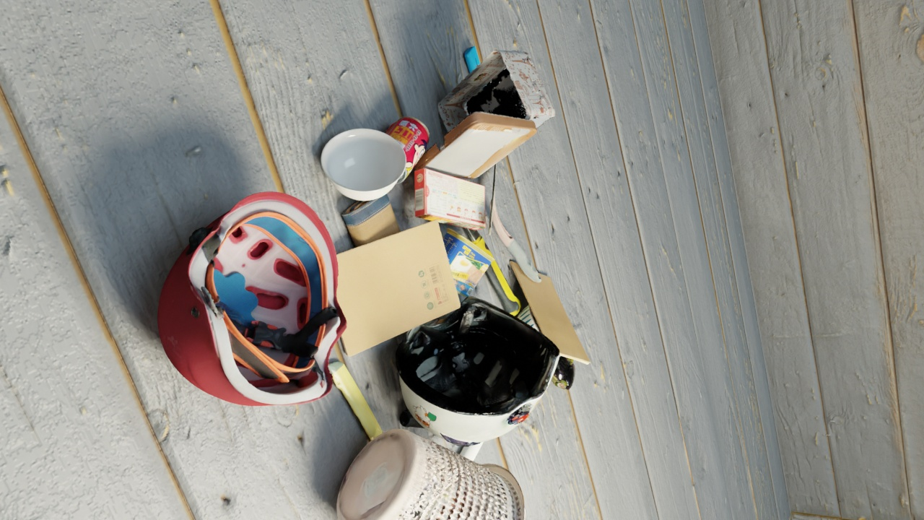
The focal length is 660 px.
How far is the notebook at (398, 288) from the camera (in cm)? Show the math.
Endpoints: (339, 305), (450, 267)
Real size ≈ 17.5 cm
Size in the image = √((450 − 339)² + (305 − 267)²) = 117 px
Depth = focal length × real size ÷ size in the image = 660 × 17.5 ÷ 117 = 98.7 cm
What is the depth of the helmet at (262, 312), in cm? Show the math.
Endpoints: (258, 192), (258, 405)
Real size ≈ 24.1 cm
Size in the image = 405 − 192 = 213 px
Depth = focal length × real size ÷ size in the image = 660 × 24.1 ÷ 213 = 74.7 cm
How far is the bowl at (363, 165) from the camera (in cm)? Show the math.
Endpoints: (320, 164), (406, 164)
Real size ≈ 12.2 cm
Size in the image = 406 − 320 = 86 px
Depth = focal length × real size ÷ size in the image = 660 × 12.2 ÷ 86 = 93.6 cm
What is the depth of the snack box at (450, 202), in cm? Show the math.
Endpoints: (414, 191), (485, 206)
Real size ≈ 12.2 cm
Size in the image = √((485 − 414)² + (206 − 191)²) = 73 px
Depth = focal length × real size ÷ size in the image = 660 × 12.2 ÷ 73 = 110.3 cm
